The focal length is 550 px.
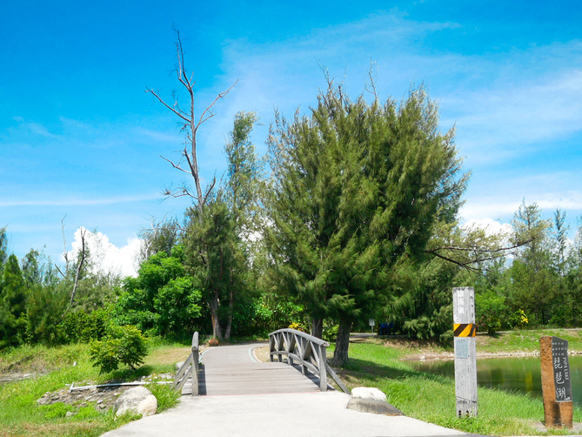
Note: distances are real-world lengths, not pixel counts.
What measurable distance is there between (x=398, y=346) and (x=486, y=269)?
1601 centimetres

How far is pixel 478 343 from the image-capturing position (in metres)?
38.2

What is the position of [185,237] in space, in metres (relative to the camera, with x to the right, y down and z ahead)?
(-5.66, 1.01, 29.35)

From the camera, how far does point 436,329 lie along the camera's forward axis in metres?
34.4

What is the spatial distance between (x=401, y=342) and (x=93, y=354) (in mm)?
24259

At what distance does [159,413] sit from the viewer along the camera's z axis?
9559 millimetres

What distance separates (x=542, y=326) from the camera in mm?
45790

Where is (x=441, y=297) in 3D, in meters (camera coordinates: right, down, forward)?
(9.23, 4.83, 33.48)

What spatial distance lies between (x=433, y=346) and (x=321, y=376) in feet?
80.7

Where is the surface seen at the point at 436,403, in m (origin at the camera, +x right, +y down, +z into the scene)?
(3.80, 4.84, 14.19)

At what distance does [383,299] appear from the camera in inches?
662

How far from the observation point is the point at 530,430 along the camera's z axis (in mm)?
7851

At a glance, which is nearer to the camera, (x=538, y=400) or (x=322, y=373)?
(x=322, y=373)

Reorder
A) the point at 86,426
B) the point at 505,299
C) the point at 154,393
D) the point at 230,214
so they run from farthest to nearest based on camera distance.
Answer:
1. the point at 505,299
2. the point at 230,214
3. the point at 154,393
4. the point at 86,426

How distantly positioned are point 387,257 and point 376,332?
25627 mm

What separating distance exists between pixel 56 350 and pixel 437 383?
17.8m

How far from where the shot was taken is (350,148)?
709 inches

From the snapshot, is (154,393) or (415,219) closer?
(154,393)

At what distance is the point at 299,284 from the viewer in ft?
54.7

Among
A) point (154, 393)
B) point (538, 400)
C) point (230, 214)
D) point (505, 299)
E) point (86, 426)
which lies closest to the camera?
point (86, 426)

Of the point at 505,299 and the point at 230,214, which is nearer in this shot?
the point at 230,214

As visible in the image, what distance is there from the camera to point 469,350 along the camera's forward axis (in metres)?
9.24

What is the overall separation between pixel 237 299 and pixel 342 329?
13447mm
